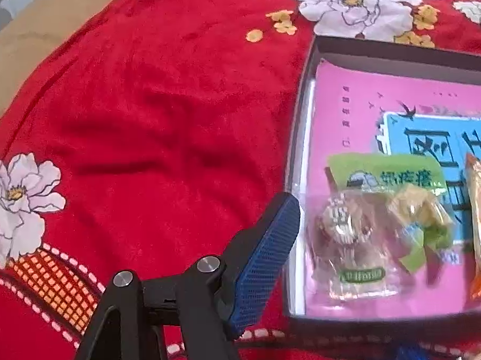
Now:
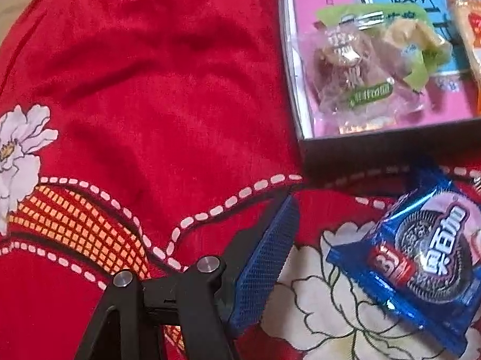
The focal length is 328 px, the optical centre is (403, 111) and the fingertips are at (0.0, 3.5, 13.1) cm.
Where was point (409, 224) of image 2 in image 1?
out of view
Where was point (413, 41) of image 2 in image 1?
[418, 218]
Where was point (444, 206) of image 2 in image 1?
out of view
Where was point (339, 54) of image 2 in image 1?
[336, 231]
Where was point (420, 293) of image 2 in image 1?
out of view
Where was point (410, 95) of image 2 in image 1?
[404, 275]
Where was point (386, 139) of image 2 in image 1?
[370, 323]
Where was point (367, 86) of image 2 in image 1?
[359, 268]
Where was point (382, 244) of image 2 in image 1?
out of view
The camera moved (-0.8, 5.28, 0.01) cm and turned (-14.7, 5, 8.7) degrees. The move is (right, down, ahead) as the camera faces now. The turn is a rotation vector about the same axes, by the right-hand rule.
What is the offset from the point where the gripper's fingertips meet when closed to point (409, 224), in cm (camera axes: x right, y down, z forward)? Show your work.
Same point in image 1: out of view, so can't triangulate
Depth by eye ≈ 13.7 cm
Right of the camera ≈ 0.3 cm
Down from the camera ≈ 5.0 cm
Offset = (right, down, depth) - fingertips = (0.3, 5.0, 13.7) - (0.0, 3.5, 13.1) = (0.3, 1.5, 0.6) cm
Would the fingertips close on that exact spot? maybe
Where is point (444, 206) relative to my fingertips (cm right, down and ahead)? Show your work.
Same point in image 1: out of view, so can't triangulate
Depth by eye ≈ 14.3 cm
Right of the camera ≈ 1.9 cm
Down from the camera ≈ 4.3 cm
Offset = (right, down, depth) - fingertips = (1.9, 4.3, 14.3) - (0.0, 3.5, 13.1) = (1.9, 0.8, 1.2) cm
Would the fingertips close on that exact spot? maybe
